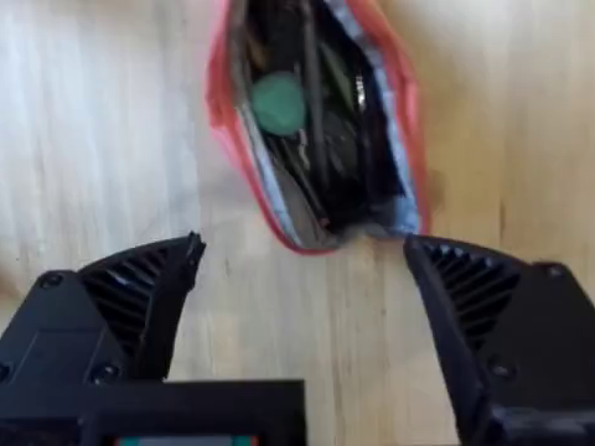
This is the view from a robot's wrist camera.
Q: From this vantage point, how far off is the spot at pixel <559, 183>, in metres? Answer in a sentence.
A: Seen from the camera, the spot at pixel <559, 183> lies at a depth of 0.342 m.
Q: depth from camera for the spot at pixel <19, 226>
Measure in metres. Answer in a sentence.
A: The depth of the spot at pixel <19, 226> is 0.341 m.
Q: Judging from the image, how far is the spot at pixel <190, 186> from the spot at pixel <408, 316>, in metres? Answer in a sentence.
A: The distance of the spot at pixel <190, 186> from the spot at pixel <408, 316> is about 0.195 m.
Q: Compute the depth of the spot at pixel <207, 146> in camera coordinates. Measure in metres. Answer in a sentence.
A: The z-distance from the camera to the spot at pixel <207, 146> is 0.334 m.
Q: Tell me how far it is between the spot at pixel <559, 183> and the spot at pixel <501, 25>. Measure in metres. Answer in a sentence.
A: distance from the spot at pixel <559, 183> to the spot at pixel <501, 25> is roughly 0.125 m
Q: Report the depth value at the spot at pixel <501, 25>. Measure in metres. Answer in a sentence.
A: The spot at pixel <501, 25> lies at roughly 0.321 m from the camera.
